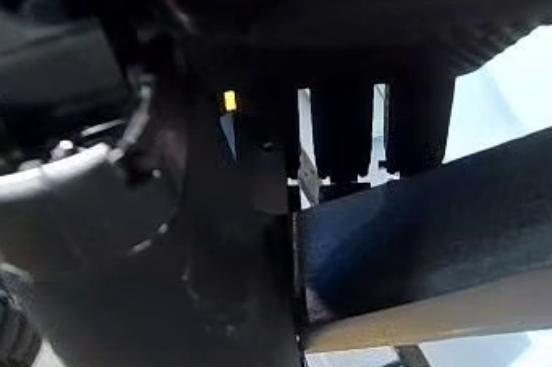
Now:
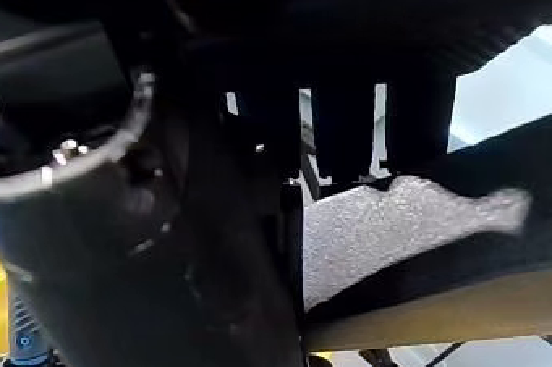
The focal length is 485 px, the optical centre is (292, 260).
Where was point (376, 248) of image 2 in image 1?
moved
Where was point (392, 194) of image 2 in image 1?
moved
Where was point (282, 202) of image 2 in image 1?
on the gripper
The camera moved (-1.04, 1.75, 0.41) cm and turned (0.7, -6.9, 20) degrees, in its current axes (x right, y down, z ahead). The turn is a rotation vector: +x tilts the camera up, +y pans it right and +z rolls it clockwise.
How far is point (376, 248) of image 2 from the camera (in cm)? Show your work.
Match in image 1: it moved, so can't triangulate
Estimated depth: about 8.9 cm
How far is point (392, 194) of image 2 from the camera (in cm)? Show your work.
Match in image 1: it moved, so can't triangulate
Estimated depth: about 9.2 cm
